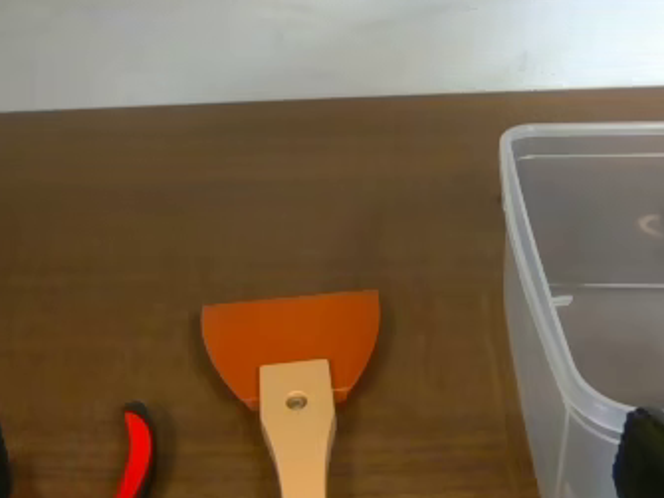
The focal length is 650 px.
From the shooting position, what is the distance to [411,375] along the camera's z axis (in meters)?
0.330

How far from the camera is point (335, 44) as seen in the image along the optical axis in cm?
58.7

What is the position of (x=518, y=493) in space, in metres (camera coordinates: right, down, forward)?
(0.077, 0.101, 0.275)

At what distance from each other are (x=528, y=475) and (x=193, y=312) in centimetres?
20.1

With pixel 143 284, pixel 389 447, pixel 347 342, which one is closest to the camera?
pixel 389 447

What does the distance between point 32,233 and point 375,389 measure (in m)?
0.285

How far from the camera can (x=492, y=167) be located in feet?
1.617

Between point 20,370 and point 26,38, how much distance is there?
1.263ft

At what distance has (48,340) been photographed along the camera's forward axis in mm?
366

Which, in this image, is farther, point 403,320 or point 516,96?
point 516,96

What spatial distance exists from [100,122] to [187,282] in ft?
0.935

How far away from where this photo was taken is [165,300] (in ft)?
1.273

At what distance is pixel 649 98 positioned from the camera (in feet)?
1.895

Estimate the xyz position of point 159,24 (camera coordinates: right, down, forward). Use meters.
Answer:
(-0.161, -0.208, 0.584)

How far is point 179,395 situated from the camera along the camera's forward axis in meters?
0.328

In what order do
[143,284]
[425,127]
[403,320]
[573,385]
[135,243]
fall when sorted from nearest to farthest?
[573,385] → [403,320] → [143,284] → [135,243] → [425,127]

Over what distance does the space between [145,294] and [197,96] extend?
29.2 centimetres

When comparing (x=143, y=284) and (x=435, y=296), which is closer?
(x=435, y=296)

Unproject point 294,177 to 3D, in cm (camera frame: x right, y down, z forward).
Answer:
(-3.0, -5.6, 50.0)

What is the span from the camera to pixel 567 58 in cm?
58.5

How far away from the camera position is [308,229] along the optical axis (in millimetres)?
440

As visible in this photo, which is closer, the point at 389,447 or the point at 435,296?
the point at 389,447

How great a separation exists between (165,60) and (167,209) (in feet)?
0.667
